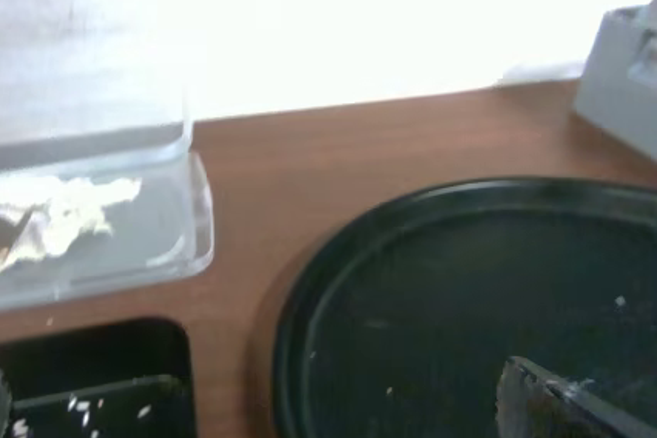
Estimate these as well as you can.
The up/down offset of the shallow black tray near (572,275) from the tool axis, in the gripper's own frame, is 114 mm down.
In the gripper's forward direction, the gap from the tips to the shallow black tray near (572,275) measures 210 mm.
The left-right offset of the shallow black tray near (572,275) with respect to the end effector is 211 mm to the right.
